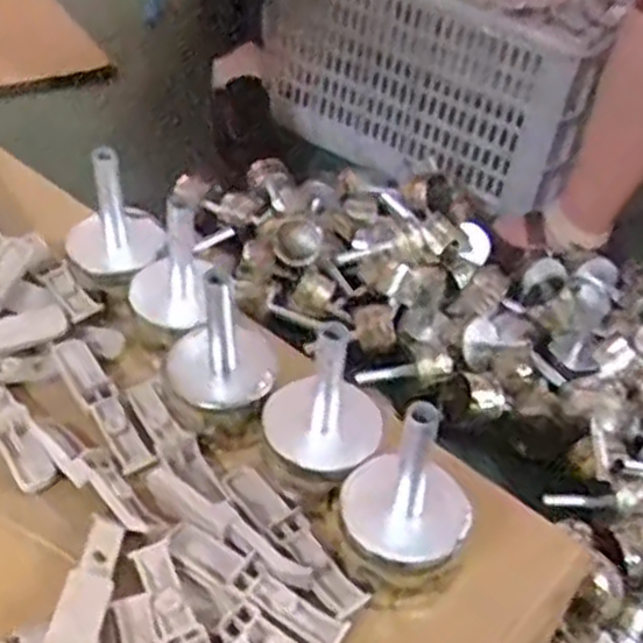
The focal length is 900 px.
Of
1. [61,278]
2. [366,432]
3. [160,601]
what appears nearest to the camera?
[160,601]

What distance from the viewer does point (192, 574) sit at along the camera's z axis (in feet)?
1.428

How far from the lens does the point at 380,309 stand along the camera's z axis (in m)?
1.041

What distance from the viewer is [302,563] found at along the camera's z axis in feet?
1.440

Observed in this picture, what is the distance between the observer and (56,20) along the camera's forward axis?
5.312 feet

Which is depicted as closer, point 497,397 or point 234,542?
point 234,542

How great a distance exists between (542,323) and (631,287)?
124mm

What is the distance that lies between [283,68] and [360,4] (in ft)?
0.605

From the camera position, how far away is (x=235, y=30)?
1428 millimetres

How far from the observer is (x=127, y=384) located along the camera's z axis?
1.752 feet

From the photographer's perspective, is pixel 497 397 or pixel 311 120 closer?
pixel 497 397

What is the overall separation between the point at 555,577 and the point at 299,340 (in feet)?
2.055

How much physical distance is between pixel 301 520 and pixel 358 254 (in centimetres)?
74.1

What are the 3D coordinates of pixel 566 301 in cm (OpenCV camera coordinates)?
(29.5, -2.5, 109.1)

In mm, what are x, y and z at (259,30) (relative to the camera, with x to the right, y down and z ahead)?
(-99, -462, 1420)

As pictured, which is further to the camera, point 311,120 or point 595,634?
point 311,120

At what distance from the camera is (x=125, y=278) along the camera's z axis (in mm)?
546

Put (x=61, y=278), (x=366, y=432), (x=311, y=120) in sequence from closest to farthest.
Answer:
(x=366, y=432) → (x=61, y=278) → (x=311, y=120)

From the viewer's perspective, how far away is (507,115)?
1268mm

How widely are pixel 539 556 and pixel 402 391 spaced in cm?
51.4

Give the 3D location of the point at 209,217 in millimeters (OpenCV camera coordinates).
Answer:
(-150, -139, 1194)

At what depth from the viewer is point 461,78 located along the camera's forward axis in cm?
128.2

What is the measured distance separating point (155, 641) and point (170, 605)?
17mm
